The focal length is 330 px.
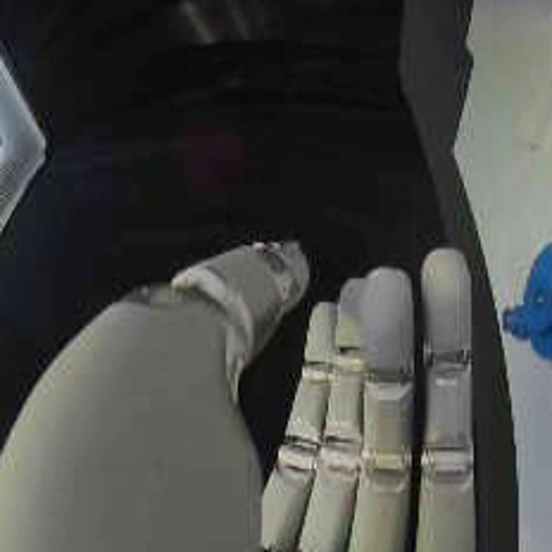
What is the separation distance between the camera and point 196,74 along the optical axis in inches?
47.12

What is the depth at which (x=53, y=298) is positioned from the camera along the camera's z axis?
0.90m

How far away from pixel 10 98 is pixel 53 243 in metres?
0.84

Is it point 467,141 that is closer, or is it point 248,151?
point 467,141

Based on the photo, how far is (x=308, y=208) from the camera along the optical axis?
91.4 centimetres

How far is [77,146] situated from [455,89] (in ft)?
5.04

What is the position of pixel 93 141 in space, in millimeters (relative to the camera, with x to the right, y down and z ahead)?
(-799, -532, 1313)

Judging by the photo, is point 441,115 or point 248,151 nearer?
point 441,115

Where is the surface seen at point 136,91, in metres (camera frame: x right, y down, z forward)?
(-0.561, -0.659, 1.255)

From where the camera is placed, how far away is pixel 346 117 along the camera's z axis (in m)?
1.10

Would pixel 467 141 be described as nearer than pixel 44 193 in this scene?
Yes

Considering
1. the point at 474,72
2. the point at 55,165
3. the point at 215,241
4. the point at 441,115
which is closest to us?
the point at 474,72

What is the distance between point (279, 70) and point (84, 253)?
0.86m

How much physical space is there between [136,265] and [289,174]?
503 mm

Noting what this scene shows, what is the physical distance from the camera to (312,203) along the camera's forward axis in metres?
0.92

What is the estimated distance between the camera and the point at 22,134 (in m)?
1.29

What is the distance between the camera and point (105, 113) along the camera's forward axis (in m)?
1.32

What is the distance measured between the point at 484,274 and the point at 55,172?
5.250 feet

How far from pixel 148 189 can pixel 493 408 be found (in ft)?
3.55

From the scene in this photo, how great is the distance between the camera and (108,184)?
1.13 meters

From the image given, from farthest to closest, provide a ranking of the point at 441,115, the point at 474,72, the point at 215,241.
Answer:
the point at 215,241, the point at 441,115, the point at 474,72

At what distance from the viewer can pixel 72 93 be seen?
1274 mm

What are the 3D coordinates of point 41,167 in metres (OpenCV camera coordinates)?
(-1.129, -0.499, 1.340)
